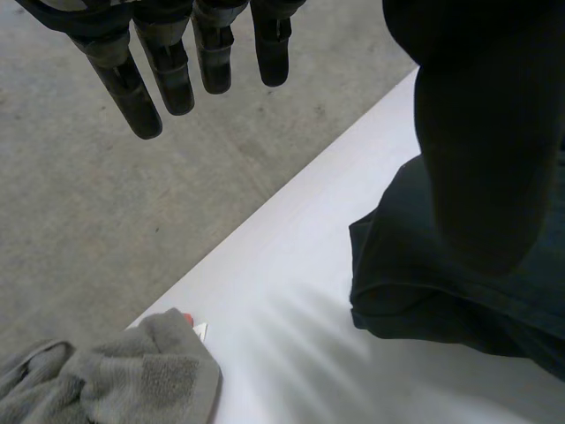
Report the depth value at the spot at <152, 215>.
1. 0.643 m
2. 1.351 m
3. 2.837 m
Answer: 1.
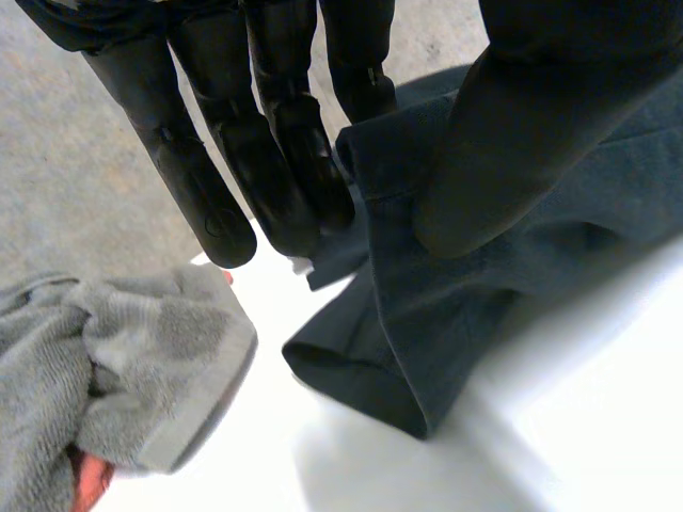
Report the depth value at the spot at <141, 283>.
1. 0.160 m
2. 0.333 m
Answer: 2.
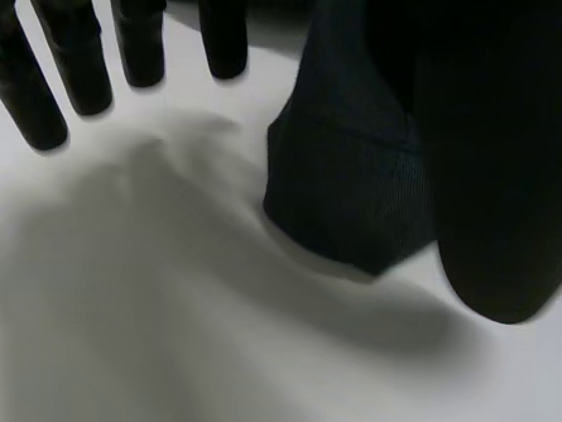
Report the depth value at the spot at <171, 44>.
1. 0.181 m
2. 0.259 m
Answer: 2.
